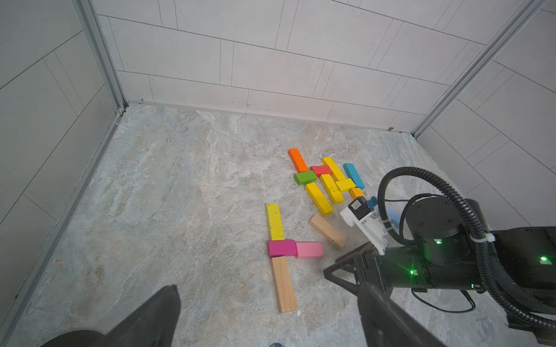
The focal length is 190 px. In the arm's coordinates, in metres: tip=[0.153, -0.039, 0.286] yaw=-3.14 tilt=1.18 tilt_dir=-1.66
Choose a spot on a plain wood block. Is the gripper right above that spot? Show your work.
Plain wood block: at (279, 263)
Where the gripper would land: (231, 337)
Offset right in the picture ≈ 0.075 m
Offset up in the picture ≈ 0.106 m
Picture right, in the arm's axes = (cos(yaw), sin(yaw)) = (cos(-3.14), sin(-3.14)) = (-1.000, -0.002)
Picture up, in the arm's axes = (-sin(yaw), cos(yaw)) = (0.002, -1.000)
Move = offset right × picture right + offset up × picture up = 0.075 × (-1.000, -0.002) + 0.106 × (0.002, -1.000) = (-0.075, -0.106) m
New position = tip + move = (0.153, -0.039) + (-0.075, -0.106) = (0.078, -0.145) m
Length of the move = √((-0.075)² + (-0.106)²) = 0.130 m
Lined up (within 0.02 m)? 0.130 ≥ 0.02, so no
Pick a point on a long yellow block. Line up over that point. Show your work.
Long yellow block: at (325, 207)
Where the gripper would land: (231, 337)
Offset right in the picture ≈ 0.195 m
Offset up in the picture ≈ 0.238 m
Picture right, in the arm's axes = (cos(yaw), sin(yaw)) = (cos(-3.14), sin(-3.14)) = (-1.000, -0.002)
Picture up, in the arm's axes = (-sin(yaw), cos(yaw)) = (0.002, -1.000)
Move = offset right × picture right + offset up × picture up = 0.195 × (-1.000, -0.002) + 0.238 × (0.002, -1.000) = (-0.195, -0.238) m
New position = tip + move = (0.153, -0.039) + (-0.195, -0.238) = (-0.042, -0.277) m
Length of the move = √((-0.195)² + (-0.238)²) = 0.308 m
Lined up to begin with (within 0.02 m)? 0.308 ≥ 0.02, so no
